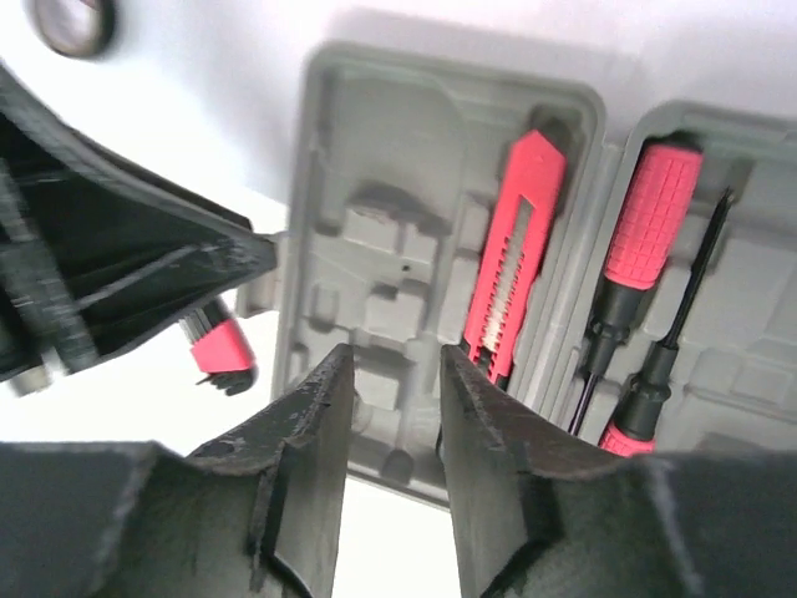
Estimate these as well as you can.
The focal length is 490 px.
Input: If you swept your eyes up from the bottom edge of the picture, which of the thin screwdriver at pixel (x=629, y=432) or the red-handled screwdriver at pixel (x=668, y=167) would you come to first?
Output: the thin screwdriver
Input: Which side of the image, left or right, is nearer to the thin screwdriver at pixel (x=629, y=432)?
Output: right
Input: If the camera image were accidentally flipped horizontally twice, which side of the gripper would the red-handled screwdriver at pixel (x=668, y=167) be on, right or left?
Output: right
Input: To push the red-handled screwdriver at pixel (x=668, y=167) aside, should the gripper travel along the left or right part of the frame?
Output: right
